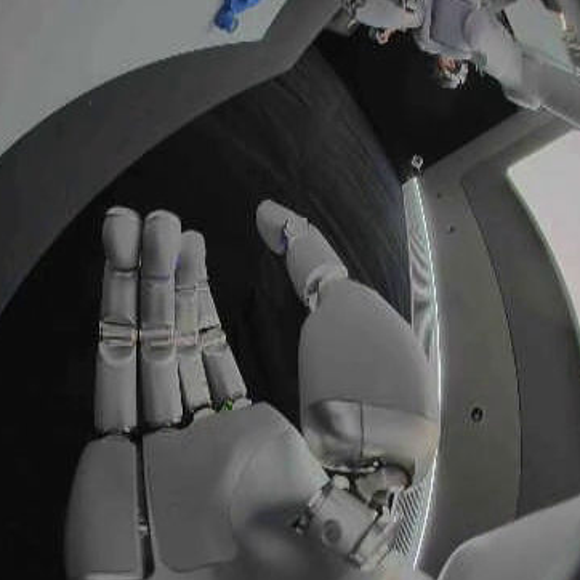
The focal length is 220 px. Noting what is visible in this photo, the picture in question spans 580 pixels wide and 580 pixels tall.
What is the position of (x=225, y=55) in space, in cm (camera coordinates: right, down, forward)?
(-8.3, -27.7, 23.4)

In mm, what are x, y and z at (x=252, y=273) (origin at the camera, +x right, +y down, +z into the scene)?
(-125, -45, 717)

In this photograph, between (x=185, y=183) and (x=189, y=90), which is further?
(x=185, y=183)

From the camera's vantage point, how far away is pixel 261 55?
34.2 centimetres

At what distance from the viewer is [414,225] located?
260.7 cm

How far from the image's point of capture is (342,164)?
146.7cm

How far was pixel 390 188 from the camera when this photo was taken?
2.412 metres

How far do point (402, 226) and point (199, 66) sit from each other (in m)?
2.722

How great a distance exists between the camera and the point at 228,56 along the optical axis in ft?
0.806

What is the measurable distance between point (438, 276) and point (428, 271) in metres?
0.140

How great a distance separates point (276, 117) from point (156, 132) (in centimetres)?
97.7

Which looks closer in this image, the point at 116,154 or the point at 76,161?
the point at 76,161

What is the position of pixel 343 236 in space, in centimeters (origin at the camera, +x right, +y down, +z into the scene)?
(31.0, -24.2, 121.5)

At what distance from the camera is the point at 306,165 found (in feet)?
3.630

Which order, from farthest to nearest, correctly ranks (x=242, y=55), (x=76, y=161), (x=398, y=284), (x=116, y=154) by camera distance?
(x=398, y=284), (x=242, y=55), (x=116, y=154), (x=76, y=161)

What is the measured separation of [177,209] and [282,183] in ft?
1.663

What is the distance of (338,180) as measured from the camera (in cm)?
135.2

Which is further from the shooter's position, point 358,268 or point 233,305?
point 358,268

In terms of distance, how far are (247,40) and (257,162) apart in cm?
61.3

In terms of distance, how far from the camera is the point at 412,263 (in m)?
2.368

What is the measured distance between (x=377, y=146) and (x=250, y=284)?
270.4cm

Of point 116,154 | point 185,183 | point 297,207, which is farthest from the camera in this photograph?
point 297,207

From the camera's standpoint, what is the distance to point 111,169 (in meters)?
0.185
